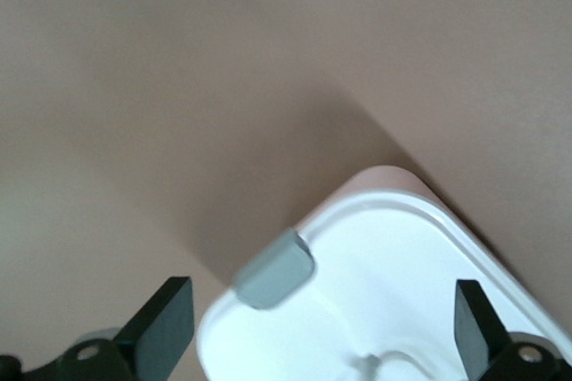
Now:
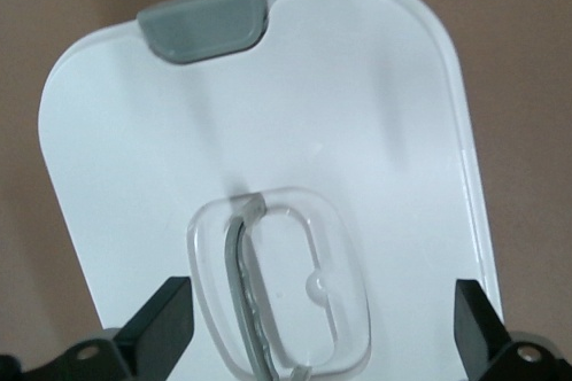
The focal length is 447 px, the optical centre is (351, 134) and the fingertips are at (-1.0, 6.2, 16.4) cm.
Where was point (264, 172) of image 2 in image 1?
[365, 340]
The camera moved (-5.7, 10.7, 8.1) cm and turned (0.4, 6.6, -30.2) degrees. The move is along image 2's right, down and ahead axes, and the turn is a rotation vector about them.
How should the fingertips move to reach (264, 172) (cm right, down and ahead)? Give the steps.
In image 1: (365, 340)
Lens distortion: small
Without the rotation = (365, 340) rotated by (-0.4, -6.6, 30.2) degrees = (207, 312)
Shift in y = 312 - 172 = 140 px
Pixels from centre = 312 - 134 = 178 px
Depth = (focal length * move down - pixels from centre * move ahead) / shift = (447 * 10.7 - 178 * 8.1) / 140 = (4782.9 - 1441.8) / 140 = 3341.1 / 140 = 23.9 cm
Right of the camera = (x - centre x) * depth / focal length = (264 - 351) * 23.9 / 447 = -4.7 cm
Down from the camera = (y - centre y) * depth / focal length = (172 - 134) * 23.9 / 447 = 2.0 cm
From the fingertips = (right, down, depth) - fingertips = (-4.7, 2.0, 23.9) - (-1.0, 6.2, 16.4) = (-3.7, -4.2, 7.5) cm
Between the fingers? no
